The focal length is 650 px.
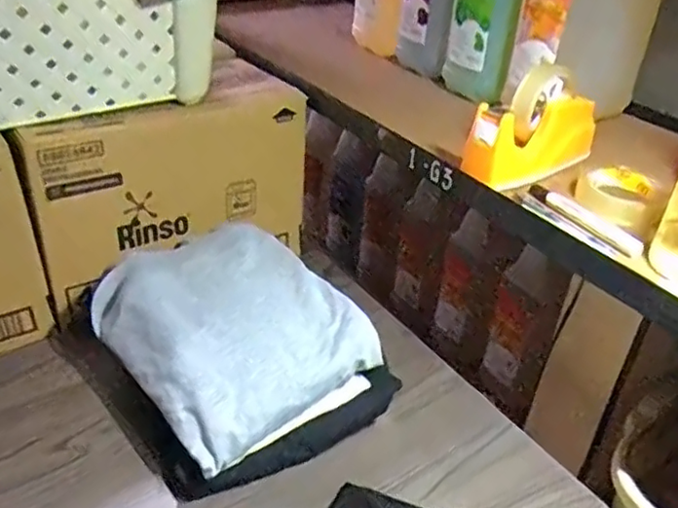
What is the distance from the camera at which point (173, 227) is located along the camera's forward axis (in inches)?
36.61

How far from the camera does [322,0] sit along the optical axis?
1495mm

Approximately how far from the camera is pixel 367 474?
2.375ft

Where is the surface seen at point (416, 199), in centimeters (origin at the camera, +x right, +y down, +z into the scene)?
(14.0, -9.8, 117.0)

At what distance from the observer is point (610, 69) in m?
0.90

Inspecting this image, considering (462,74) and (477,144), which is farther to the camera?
(462,74)

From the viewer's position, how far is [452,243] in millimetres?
1127

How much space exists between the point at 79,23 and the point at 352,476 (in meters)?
0.59

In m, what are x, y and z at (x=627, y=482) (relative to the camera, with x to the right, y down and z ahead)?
(0.312, 0.247, 0.701)

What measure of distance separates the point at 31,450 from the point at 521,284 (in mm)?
735

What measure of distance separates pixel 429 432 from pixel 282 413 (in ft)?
0.66

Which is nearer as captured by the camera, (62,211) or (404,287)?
(62,211)

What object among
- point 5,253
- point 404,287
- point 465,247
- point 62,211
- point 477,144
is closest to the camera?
point 477,144

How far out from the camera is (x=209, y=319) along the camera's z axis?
764 millimetres

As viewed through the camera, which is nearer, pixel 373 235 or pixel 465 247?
pixel 465 247

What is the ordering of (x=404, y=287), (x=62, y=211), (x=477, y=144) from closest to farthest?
(x=477, y=144) < (x=62, y=211) < (x=404, y=287)

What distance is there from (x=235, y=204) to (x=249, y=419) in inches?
15.27

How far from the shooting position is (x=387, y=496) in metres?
0.70

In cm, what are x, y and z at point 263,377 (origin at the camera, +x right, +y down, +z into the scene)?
(-8.2, 13.3, 70.1)

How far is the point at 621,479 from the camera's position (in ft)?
2.29

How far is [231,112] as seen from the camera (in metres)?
0.91

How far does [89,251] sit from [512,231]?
63.0 centimetres

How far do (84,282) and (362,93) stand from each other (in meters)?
1.00
